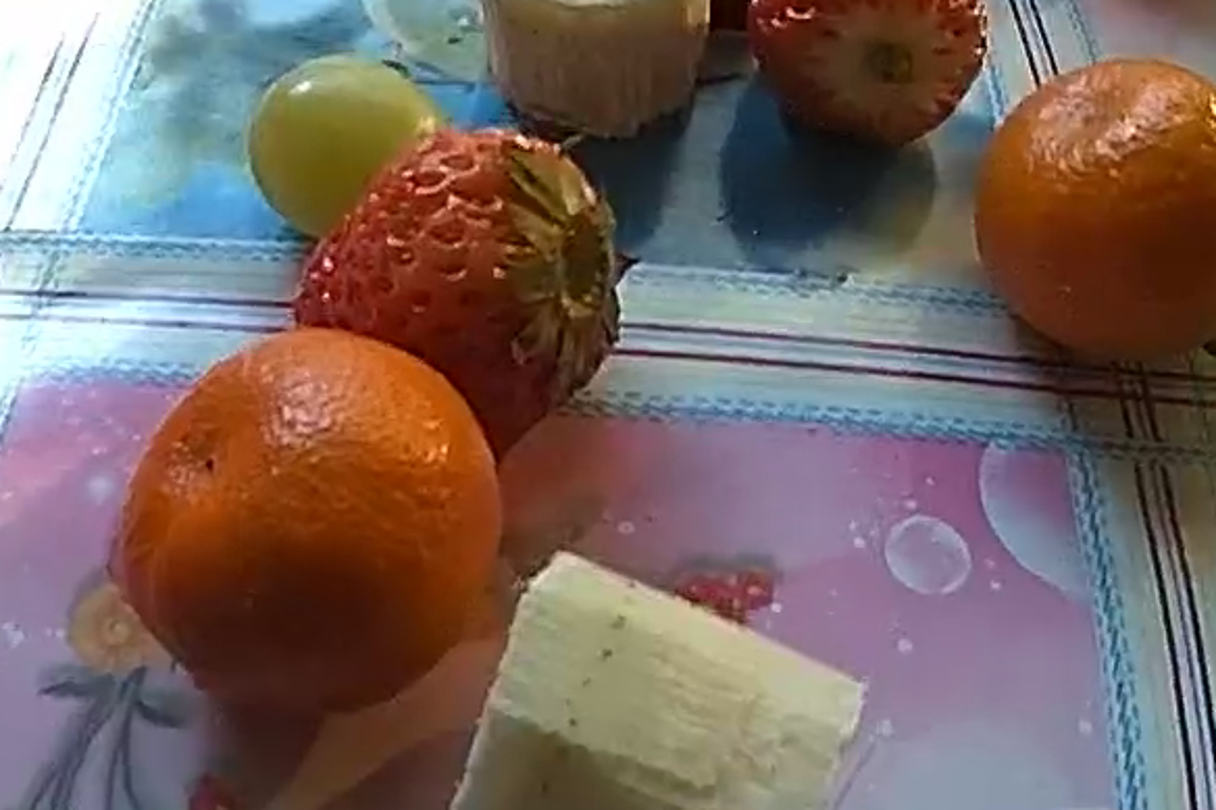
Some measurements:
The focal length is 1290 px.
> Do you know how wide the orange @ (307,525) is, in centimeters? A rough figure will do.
3 centimeters.
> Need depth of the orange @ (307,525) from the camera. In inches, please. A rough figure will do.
4 inches.
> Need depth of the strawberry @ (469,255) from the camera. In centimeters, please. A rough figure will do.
11 centimeters.
